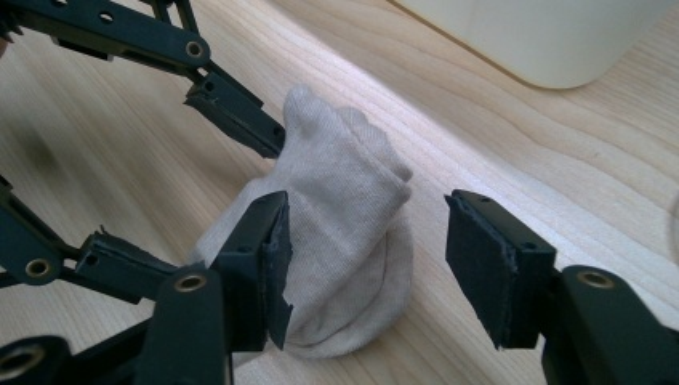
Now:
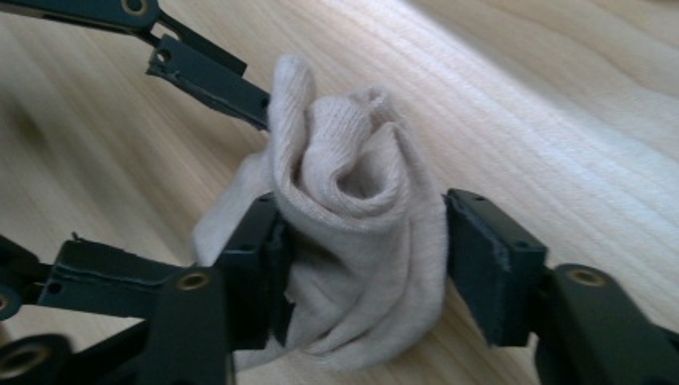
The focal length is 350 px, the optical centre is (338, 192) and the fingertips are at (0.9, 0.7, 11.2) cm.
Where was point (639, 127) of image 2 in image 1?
[538, 171]
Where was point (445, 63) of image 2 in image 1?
[403, 121]
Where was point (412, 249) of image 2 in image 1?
[387, 253]
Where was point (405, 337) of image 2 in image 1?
[381, 324]
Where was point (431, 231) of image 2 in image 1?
[402, 238]
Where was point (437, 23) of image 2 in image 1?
[397, 94]
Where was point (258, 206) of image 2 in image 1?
[258, 208]
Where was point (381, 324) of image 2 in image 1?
[361, 316]
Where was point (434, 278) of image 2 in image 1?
[405, 273]
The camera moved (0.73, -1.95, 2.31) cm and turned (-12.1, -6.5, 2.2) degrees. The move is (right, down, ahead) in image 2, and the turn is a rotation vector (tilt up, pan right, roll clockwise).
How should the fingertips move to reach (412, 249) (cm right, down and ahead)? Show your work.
Same point in image 1: (387, 253)
Lens distortion: small
Corrected for the turn = (387, 253) rotated by (12.1, 6.5, -2.2) degrees = (428, 176)
Shift in y = 176 − 249 = -73 px
Pixels from centre = 176 − 192 = -16 px
Depth = (focal length × move down − pixels from centre × move ahead) ÷ shift = (350 × (-1.95) − (-16) × 2.31) ÷ (-73) = (-682.5 − (-36.96)) ÷ (-73) = -645.54 ÷ (-73) = 8.8 cm
Right of the camera = (x − centre x) × depth ÷ focal length = (412 − 338) × 8.8 ÷ 350 = 1.9 cm
Down from the camera = (y − centre y) × depth ÷ focal length = (249 − 192) × 8.8 ÷ 350 = 1.4 cm
From the fingertips = (right, down, depth) − fingertips = (1.9, 1.4, 8.8) − (0.9, 0.7, 11.2) = (1.0, 0.7, -2.4) cm
Would the fingertips close on that exact spot? maybe
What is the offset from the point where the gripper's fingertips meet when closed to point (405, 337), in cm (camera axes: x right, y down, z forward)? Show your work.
Same point in image 1: (381, 324)
Lens distortion: small
Corrected for the turn = (381, 324) rotated by (12.1, 6.5, -2.2) degrees = (422, 244)
Shift in y = 244 − 337 = -93 px
Pixels from centre = 244 − 192 = 52 px
Depth = (focal length × move down − pixels from centre × move ahead) ÷ shift = (350 × (-1.95) − 52 × 2.31) ÷ (-93) = (-682.5 − 120.12) ÷ (-93) = -802.62 ÷ (-93) = 8.6 cm
Right of the camera = (x − centre x) × depth ÷ focal length = (405 − 338) × 8.6 ÷ 350 = 1.6 cm
Down from the camera = (y − centre y) × depth ÷ focal length = (337 − 192) × 8.6 ÷ 350 = 3.6 cm
From the fingertips = (right, down, depth) − fingertips = (1.6, 3.6, 8.6) − (0.9, 0.7, 11.2) = (0.7, 2.9, -2.6) cm
Would the fingertips close on that exact spot? no
